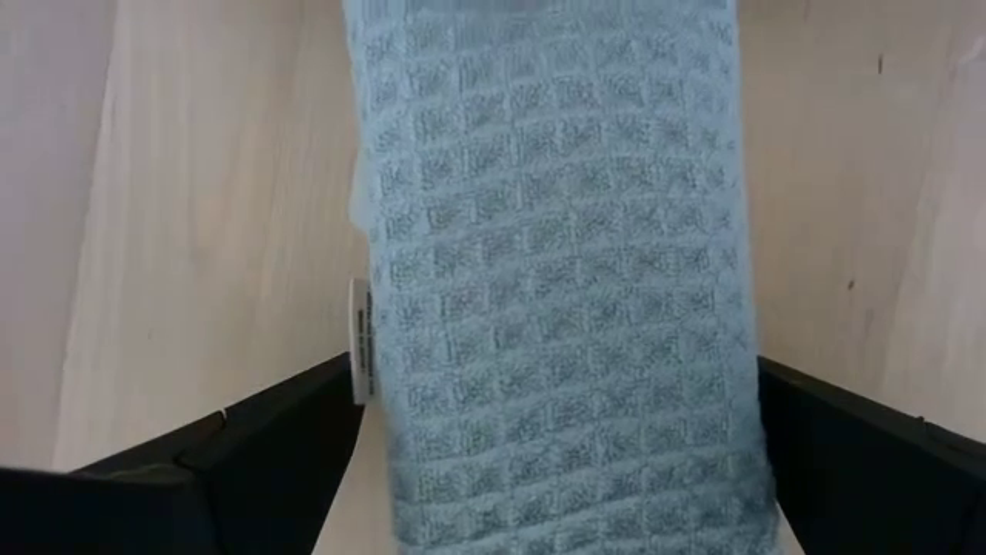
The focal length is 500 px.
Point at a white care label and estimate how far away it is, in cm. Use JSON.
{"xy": [361, 400], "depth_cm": 9.8}
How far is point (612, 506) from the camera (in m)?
0.08
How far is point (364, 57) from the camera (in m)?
0.08
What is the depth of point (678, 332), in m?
0.08
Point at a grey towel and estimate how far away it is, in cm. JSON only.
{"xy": [549, 107], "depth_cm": 8.0}
